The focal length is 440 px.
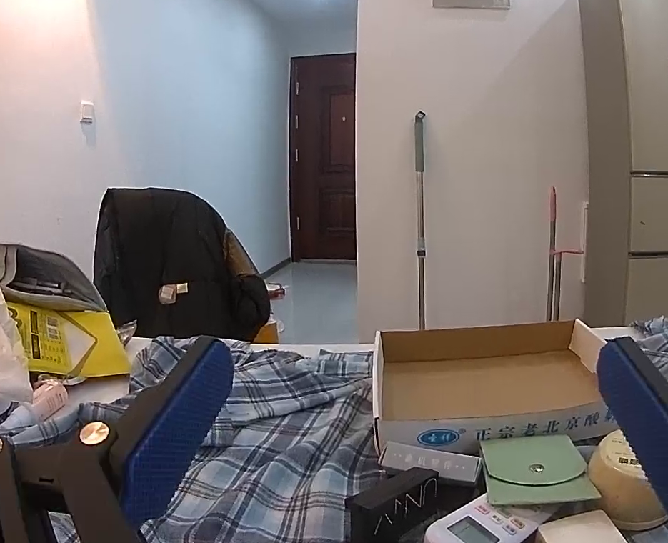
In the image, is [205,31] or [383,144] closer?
[383,144]

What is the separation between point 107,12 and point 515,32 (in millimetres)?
1956

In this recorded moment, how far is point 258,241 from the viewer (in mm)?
3911

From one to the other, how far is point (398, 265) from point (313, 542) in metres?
1.557

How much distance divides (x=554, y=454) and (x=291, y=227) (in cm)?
450.5

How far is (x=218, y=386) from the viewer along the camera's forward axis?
0.349ft

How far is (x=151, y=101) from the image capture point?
2.263 m

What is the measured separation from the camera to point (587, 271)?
1.542m

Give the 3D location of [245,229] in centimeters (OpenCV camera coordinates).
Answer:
(-75.1, -33.5, 364.5)

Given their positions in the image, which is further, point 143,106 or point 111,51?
point 143,106

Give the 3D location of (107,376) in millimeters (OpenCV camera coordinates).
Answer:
(-272, 130, 463)

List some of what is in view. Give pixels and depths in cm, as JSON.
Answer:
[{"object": "green pouch", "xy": [535, 470], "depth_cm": 25.0}, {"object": "black box", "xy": [392, 513], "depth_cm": 21.7}, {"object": "white remote", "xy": [481, 531], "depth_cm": 20.3}, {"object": "grey slim box", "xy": [431, 463], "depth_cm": 26.5}, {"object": "cream round tin", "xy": [621, 481], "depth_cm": 20.2}, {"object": "empty cardboard box", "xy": [481, 345], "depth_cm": 48.2}]

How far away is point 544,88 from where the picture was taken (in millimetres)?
1481

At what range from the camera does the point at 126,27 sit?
6.231 ft

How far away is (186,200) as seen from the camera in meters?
1.485

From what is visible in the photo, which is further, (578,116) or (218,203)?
(218,203)

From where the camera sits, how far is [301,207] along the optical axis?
4598 millimetres

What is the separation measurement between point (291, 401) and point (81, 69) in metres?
1.987
